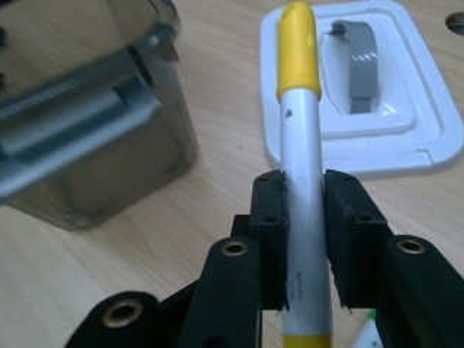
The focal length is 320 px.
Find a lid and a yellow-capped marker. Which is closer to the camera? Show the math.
Lid: pixel (393, 126), depth ≈ 26.8 cm
Yellow-capped marker: pixel (299, 73), depth ≈ 13.1 cm
Comparison: 13.1 < 26.8
Answer: yellow-capped marker
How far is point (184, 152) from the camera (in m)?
0.249
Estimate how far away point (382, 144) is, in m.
0.262
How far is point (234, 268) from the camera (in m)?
0.062
